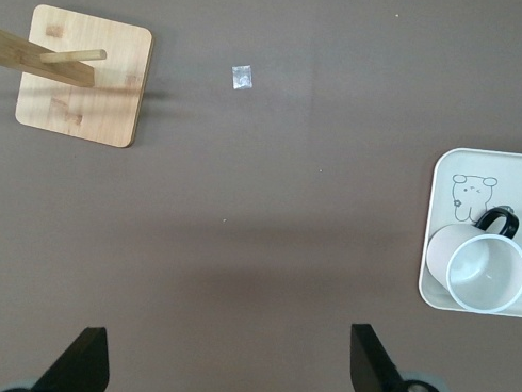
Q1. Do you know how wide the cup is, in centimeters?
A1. Around 9.7 centimetres, I'd say.

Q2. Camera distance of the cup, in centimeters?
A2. It's roughly 55.8 centimetres from the lens.

